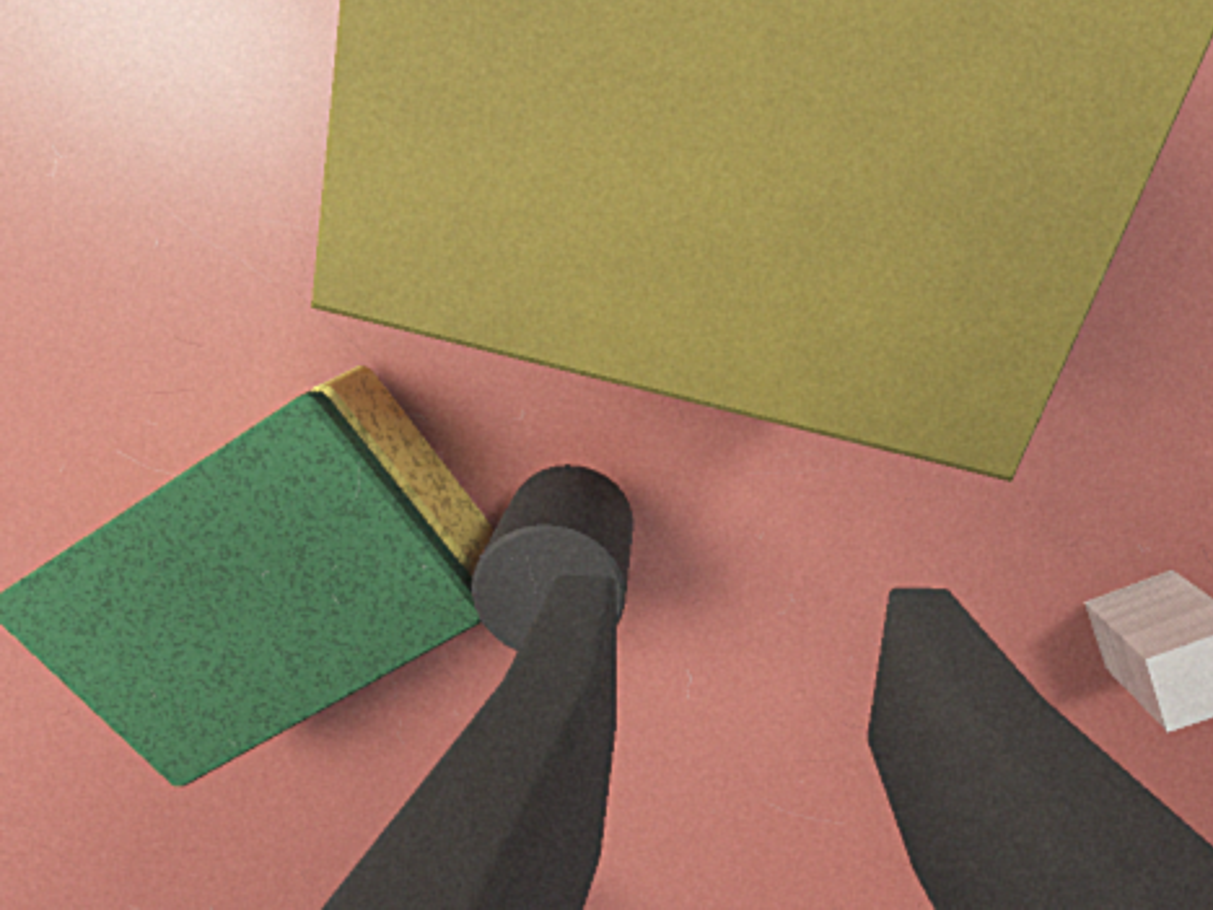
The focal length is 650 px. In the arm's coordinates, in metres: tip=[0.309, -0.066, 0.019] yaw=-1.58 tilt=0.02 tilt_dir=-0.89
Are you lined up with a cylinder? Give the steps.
Cylinder: at (550, 543)
Where the gripper would land: (709, 450)
Offset right in the image: about -0.032 m
Offset up in the image: about -0.007 m
Image right, in the arm's axes = (cos(yaw), sin(yaw)) = (cos(-1.58), sin(-1.58)) = (-0.009, -1.000)
Image up, in the arm's axes = (-sin(yaw), cos(yaw)) = (1.000, -0.009)
Move = offset right * image right + offset up * image up = -0.032 * (-0.009, -1.000) + (-0.007) * (1.000, -0.009) = (-0.007, 0.032) m
Target = tip + move = (0.309, -0.066) + (-0.007, 0.032) = (0.302, -0.034) m
Length of the move = sqrt((-0.007)^2 + 0.032^2) = 0.033 m
Lined up (within 0.02 m)? 0.033 >= 0.02, so no
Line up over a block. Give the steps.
Block: at (1175, 649)
Where the gripper would land: (709, 450)
Offset right in the image: about 0.100 m
Offset up in the image: about -0.034 m
Image right, in the arm's axes = (cos(yaw), sin(yaw)) = (cos(-1.58), sin(-1.58)) = (-0.009, -1.000)
Image up, in the arm's axes = (-sin(yaw), cos(yaw)) = (1.000, -0.009)
Move = offset right * image right + offset up * image up = 0.100 * (-0.009, -1.000) + (-0.034) * (1.000, -0.009) = (-0.035, -0.100) m
Target = tip + move = (0.309, -0.066) + (-0.035, -0.100) = (0.274, -0.166) m
Length of the move = sqrt((-0.035)^2 + (-0.100)^2) = 0.106 m
Lined up before the move (within 0.02 m)? 0.106 >= 0.02, so no
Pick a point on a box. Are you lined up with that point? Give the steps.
Box: at (763, 149)
Where the gripper would land: (709, 450)
Offset right in the image: about -0.002 m
Offset up in the image: about 0.059 m
Image right, in the arm's axes = (cos(yaw), sin(yaw)) = (cos(-1.58), sin(-1.58)) = (-0.009, -1.000)
Image up, in the arm's axes = (-sin(yaw), cos(yaw)) = (1.000, -0.009)
Move = offset right * image right + offset up * image up = -0.002 * (-0.009, -1.000) + 0.059 * (1.000, -0.009) = (0.059, 0.001) m
Target = tip + move = (0.309, -0.066) + (0.059, 0.001) = (0.368, -0.065) m
Length of the move = sqrt(0.059^2 + 0.001^2) = 0.059 m
Lined up (within 0.02 m)? 0.059 >= 0.02, so no
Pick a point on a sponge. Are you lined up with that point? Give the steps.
Sponge: at (260, 582)
Where the gripper would land: (709, 450)
Offset right in the image: about -0.091 m
Offset up in the image: about -0.021 m
Image right, in the arm's axes = (cos(yaw), sin(yaw)) = (cos(-1.58), sin(-1.58)) = (-0.009, -1.000)
Image up, in the arm's axes = (-sin(yaw), cos(yaw)) = (1.000, -0.009)
Move = offset right * image right + offset up * image up = -0.091 * (-0.009, -1.000) + (-0.021) * (1.000, -0.009) = (-0.020, 0.091) m
Target = tip + move = (0.309, -0.066) + (-0.020, 0.091) = (0.289, 0.025) m
Length of the move = sqrt((-0.020)^2 + 0.091^2) = 0.093 m
Lined up (within 0.02 m)? 0.093 >= 0.02, so no
